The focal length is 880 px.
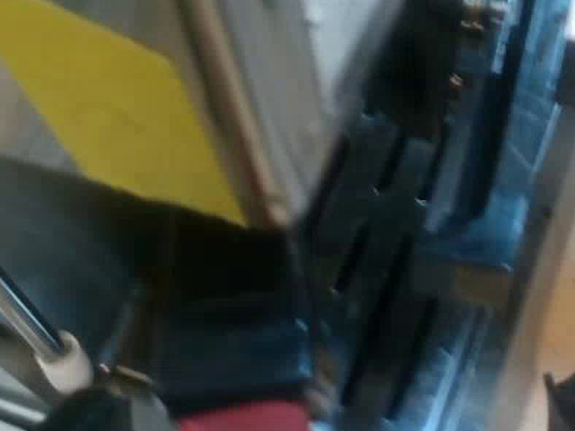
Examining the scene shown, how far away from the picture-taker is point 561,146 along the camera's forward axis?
12.27 inches

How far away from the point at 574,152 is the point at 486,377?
9.0 cm

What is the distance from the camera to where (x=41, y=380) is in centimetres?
27.0

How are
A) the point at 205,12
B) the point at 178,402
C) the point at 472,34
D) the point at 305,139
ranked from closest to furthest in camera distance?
1. the point at 205,12
2. the point at 305,139
3. the point at 178,402
4. the point at 472,34

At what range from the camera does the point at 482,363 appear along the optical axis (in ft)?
0.905

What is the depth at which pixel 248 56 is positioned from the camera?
93mm

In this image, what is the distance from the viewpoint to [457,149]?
0.169m

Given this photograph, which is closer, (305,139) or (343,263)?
(305,139)

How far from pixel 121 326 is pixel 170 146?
0.668 ft

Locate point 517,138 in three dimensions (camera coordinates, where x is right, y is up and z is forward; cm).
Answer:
(4.2, 1.4, 16.2)

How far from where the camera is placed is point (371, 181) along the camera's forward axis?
316 mm

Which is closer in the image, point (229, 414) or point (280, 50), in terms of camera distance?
point (280, 50)

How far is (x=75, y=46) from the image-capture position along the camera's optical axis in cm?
9.8

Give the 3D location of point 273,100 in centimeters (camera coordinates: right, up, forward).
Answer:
(-0.2, 1.3, 9.9)

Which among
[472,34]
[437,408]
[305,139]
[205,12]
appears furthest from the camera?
[437,408]

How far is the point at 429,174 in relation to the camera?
0.314 metres

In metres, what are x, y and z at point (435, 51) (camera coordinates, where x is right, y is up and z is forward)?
(0.032, 0.035, 0.191)

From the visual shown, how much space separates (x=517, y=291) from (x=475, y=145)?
13.0cm

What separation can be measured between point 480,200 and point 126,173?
0.229 feet

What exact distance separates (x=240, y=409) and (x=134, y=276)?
0.174 m

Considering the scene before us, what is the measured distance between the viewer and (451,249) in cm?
15.4

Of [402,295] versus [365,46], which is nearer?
[365,46]
